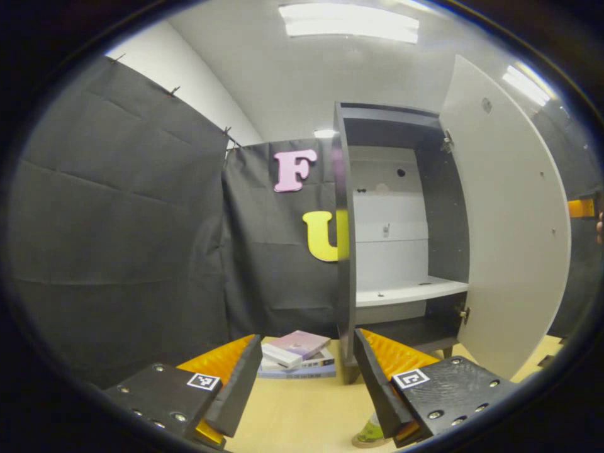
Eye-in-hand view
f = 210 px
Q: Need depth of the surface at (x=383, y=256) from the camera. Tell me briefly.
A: The surface at (x=383, y=256) sits 74.5 cm from the camera.
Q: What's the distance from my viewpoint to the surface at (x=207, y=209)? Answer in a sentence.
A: The picture puts the surface at (x=207, y=209) at a depth of 111.7 cm.
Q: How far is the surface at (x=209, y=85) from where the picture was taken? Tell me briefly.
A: The surface at (x=209, y=85) is at a depth of 148.3 cm.
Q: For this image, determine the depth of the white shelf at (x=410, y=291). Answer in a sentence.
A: In camera coordinates, the white shelf at (x=410, y=291) has a depth of 50.2 cm.
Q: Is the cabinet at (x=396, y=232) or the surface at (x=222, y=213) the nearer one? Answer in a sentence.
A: The nearer to the camera, of the cabinet at (x=396, y=232) and the surface at (x=222, y=213), is the cabinet at (x=396, y=232).
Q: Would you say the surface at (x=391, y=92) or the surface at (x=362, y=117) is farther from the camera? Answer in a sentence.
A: Between the surface at (x=391, y=92) and the surface at (x=362, y=117), the more distant from the lens is the surface at (x=391, y=92).
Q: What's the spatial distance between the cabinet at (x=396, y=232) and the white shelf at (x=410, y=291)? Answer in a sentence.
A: The real-world distance between the cabinet at (x=396, y=232) and the white shelf at (x=410, y=291) is approximately 32.1 cm.
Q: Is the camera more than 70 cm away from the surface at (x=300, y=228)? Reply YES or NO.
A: YES
